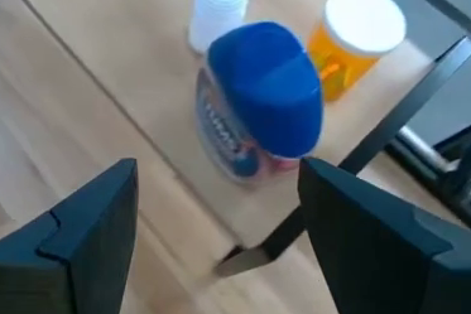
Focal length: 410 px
Q: Two claims: the blue bottle at (258, 91) is to the left of the white cap at (364, 19), or the blue bottle at (258, 91) is to the right of the white cap at (364, 19), from the camera's view. Which direction appears in the true claim: right or left?
A: Left.
Q: In a list sorted by decreasing x-coordinate, would an object exactly at the image centre come before or after the white cap at (364, 19)?
A: After.
Q: Rejecting the object shown higher in the frame, which of the white cap at (364, 19) or the blue bottle at (258, 91) would be chosen?
A: The blue bottle.
